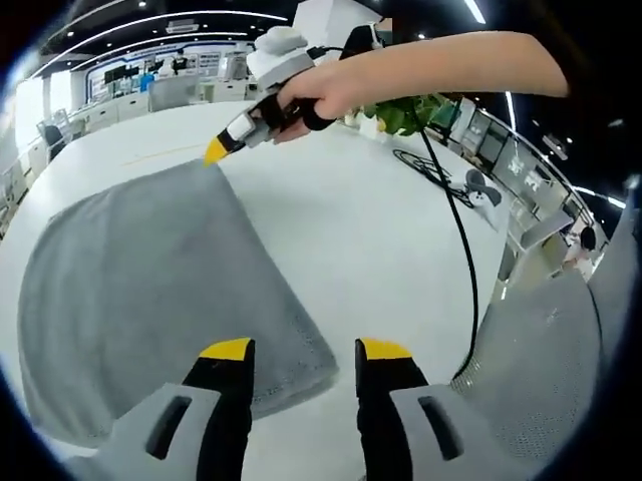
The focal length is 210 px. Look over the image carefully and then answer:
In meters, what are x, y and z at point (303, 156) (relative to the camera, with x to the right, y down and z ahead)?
(-0.022, -0.181, 0.411)

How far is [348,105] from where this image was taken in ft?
0.578

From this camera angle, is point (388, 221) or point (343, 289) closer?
point (343, 289)

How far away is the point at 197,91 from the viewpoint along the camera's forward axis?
1.622 m

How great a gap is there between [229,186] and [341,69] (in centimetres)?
21.1

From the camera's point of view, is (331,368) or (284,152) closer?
(331,368)

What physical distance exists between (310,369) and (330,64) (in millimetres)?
272

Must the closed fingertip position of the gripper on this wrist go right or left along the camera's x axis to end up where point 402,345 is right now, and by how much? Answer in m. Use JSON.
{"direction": "right", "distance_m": 0.086}

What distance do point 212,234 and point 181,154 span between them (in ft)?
0.852

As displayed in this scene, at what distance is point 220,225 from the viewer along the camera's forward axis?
0.221 meters

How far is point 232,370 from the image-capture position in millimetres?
72

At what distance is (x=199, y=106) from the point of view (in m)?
0.673

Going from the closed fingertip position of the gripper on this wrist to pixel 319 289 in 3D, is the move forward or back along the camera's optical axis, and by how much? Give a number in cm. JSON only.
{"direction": "forward", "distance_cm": 7.4}

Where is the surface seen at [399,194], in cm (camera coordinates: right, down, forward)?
(17.0, -9.9, 39.1)

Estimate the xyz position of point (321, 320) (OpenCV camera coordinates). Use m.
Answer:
(0.006, 0.065, 0.175)

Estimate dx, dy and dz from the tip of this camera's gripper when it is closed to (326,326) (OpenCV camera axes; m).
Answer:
(0.013, 0.019, 0.048)

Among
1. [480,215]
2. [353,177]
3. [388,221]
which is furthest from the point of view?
[480,215]

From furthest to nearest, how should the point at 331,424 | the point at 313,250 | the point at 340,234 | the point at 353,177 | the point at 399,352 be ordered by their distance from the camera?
the point at 353,177
the point at 340,234
the point at 313,250
the point at 331,424
the point at 399,352

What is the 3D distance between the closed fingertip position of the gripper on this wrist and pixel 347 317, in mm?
69

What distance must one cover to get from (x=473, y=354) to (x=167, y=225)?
39.1 centimetres

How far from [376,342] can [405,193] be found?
1.237 feet

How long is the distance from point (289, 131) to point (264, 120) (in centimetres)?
4.0

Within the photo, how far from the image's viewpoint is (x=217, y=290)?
0.552 feet

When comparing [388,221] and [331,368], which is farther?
[388,221]

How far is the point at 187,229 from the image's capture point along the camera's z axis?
205 mm

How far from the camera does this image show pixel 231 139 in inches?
8.98

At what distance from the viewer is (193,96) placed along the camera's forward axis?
1.602m
